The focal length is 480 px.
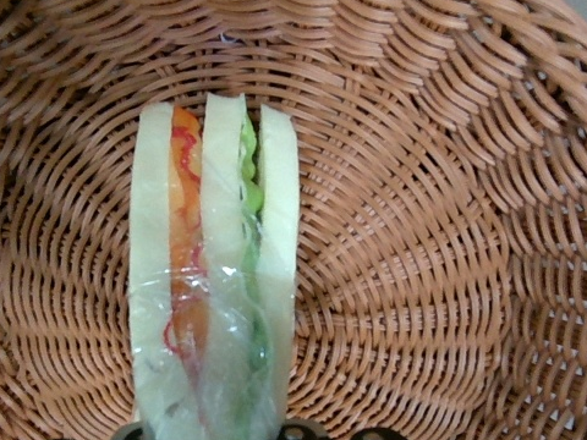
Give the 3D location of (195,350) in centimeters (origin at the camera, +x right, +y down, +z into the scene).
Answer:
(-2.3, 3.1, 11.1)

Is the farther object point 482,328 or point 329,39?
point 482,328

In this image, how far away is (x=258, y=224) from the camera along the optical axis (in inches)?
5.10

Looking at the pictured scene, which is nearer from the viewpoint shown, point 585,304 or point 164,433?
point 164,433

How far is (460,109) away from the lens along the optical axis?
167 millimetres

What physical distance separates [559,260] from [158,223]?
0.14 metres

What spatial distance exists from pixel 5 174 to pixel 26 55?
0.160ft

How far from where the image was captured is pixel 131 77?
17.5 cm

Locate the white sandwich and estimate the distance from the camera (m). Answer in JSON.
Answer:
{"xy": [217, 276], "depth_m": 0.118}

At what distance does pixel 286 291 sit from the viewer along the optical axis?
0.412ft

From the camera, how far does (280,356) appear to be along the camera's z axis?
11.9 cm

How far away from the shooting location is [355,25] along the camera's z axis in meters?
0.16

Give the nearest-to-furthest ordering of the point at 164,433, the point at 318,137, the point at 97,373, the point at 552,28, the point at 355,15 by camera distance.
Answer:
the point at 164,433
the point at 552,28
the point at 355,15
the point at 318,137
the point at 97,373

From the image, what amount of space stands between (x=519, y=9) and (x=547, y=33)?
0.01 m

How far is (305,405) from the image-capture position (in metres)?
0.21

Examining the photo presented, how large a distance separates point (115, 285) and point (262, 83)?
10.3cm

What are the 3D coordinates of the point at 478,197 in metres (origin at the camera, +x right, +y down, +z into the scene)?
(0.070, -0.008, 0.181)

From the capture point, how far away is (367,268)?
0.630 ft
